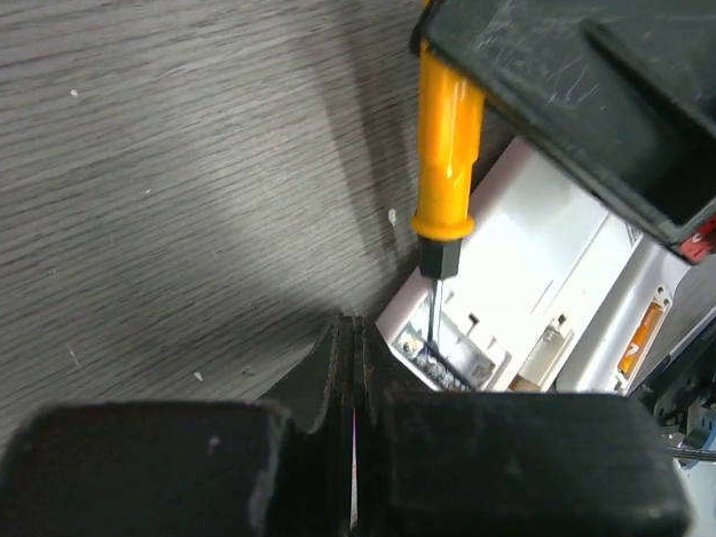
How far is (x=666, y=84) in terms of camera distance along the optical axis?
10.4 cm

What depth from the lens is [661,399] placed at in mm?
305

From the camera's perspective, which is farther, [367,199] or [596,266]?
[596,266]

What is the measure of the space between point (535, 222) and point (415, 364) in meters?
0.073

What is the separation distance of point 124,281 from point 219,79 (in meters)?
0.057

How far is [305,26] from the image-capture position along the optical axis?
125mm

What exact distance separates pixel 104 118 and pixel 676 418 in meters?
0.393

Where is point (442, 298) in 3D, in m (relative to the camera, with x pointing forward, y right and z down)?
(0.157, 0.030, 0.010)

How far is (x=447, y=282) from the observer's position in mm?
157

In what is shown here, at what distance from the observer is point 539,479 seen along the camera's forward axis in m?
0.031

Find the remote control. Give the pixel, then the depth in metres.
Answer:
(533, 283), 0.182 metres

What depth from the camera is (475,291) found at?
166 millimetres

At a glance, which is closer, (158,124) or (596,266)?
(158,124)

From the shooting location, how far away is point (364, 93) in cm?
14.0

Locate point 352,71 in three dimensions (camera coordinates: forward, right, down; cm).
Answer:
(13.6, -0.2, -6.0)

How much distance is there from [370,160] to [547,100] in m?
0.057

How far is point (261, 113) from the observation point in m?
0.124
